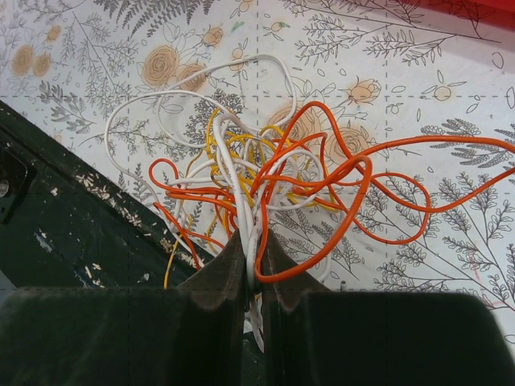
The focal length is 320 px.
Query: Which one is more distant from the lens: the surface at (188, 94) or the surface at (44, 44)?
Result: surface at (44, 44)
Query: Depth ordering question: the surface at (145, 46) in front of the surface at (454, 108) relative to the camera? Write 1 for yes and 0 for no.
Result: 0
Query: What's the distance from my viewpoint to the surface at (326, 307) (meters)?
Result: 0.033
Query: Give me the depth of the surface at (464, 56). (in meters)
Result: 0.191
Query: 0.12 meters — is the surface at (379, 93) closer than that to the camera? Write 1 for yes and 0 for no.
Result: 0
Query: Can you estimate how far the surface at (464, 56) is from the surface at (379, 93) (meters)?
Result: 0.052
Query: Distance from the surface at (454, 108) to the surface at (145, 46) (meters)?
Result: 0.266
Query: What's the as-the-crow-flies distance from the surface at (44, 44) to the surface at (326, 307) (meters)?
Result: 0.456
